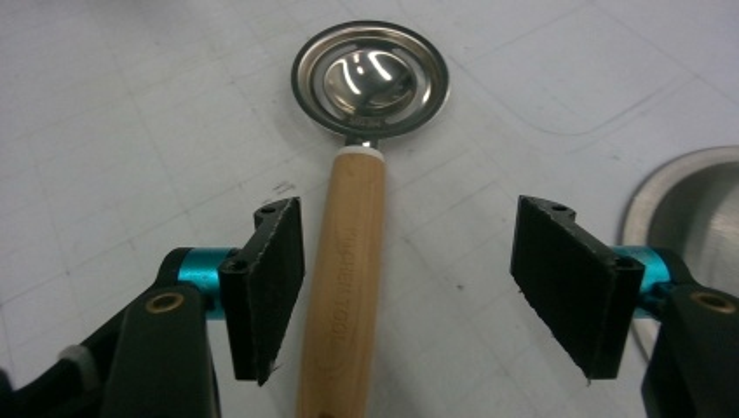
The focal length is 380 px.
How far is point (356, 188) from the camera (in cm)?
14.1
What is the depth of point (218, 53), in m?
0.20
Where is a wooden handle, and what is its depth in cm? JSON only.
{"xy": [342, 309], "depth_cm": 12.2}
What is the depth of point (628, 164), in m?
0.17
